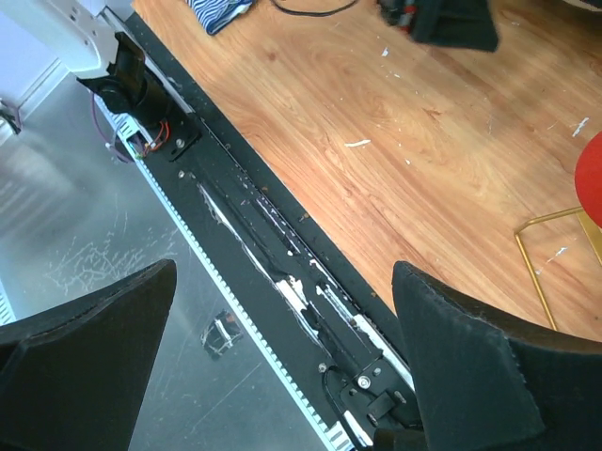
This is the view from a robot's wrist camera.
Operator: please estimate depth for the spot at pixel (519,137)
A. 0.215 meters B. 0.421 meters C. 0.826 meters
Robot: B
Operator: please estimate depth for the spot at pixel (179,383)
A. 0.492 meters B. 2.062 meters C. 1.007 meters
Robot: A
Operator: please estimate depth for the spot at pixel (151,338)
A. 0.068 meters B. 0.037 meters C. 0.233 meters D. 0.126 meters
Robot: D
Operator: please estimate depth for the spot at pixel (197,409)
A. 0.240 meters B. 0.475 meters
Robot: B
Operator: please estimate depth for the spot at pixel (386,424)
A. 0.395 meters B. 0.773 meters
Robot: A
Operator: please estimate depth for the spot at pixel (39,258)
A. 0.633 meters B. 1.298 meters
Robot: A
